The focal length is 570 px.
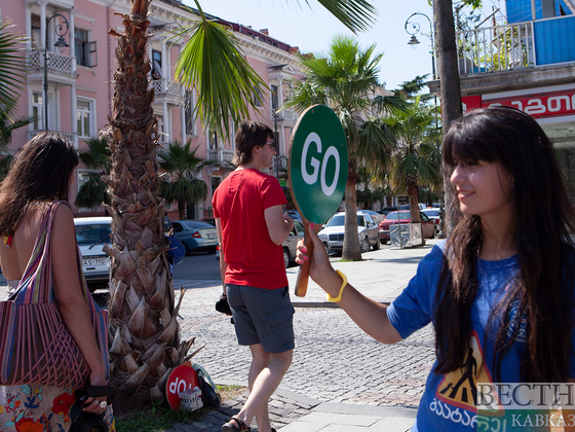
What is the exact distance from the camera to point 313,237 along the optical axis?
174cm

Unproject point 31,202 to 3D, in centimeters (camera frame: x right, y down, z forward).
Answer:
(-101, -5, 226)

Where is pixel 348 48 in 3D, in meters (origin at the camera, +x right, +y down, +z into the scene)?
(1.76, -4.80, 16.40)

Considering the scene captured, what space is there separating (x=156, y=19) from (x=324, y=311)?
27.6m

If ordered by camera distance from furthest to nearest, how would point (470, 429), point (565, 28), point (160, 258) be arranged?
point (565, 28)
point (160, 258)
point (470, 429)

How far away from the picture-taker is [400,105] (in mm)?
17492

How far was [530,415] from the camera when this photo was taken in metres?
1.42

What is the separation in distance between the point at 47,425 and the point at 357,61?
15.7m

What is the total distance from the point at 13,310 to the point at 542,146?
1.83 meters

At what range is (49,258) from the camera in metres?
2.12

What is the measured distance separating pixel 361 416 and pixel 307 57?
1482 cm

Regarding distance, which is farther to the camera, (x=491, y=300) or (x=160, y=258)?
(x=160, y=258)

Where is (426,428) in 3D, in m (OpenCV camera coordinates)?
(0.37, 0.57, 1.52)

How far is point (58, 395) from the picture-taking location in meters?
2.18

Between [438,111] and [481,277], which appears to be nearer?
[481,277]

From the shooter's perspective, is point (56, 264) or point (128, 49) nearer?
point (56, 264)

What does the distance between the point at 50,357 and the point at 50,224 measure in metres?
0.48

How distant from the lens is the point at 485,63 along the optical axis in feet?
41.5

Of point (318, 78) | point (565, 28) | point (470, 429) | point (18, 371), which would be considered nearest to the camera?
point (470, 429)

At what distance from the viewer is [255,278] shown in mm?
3173

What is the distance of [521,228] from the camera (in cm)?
148

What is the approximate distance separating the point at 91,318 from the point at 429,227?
92.0 ft

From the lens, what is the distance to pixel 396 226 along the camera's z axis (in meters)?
23.6
